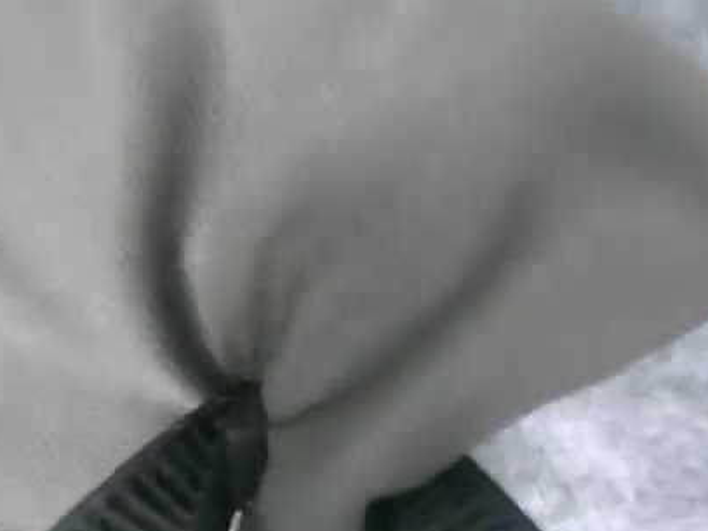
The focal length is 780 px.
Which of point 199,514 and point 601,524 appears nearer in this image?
point 199,514

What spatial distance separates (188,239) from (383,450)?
0.147 ft

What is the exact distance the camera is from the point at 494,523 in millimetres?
100

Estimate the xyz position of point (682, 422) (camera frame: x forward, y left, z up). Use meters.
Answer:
(0.127, -0.053, -0.025)

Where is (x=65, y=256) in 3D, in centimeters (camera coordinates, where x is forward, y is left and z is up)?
(12.8, 4.7, 0.1)

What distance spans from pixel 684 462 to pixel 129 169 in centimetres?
10.1

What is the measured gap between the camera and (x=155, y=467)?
10.7 cm

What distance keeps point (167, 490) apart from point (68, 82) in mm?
62

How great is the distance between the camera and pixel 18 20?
0.382 ft

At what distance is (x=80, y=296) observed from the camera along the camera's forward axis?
0.426ft

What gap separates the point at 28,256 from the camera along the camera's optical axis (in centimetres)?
12.9

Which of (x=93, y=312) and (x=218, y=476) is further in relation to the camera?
(x=93, y=312)

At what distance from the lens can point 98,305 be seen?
0.130m

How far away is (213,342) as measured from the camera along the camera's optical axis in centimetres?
13.2

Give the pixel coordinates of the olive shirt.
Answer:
[355,134]

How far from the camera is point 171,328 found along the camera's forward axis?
0.131 m
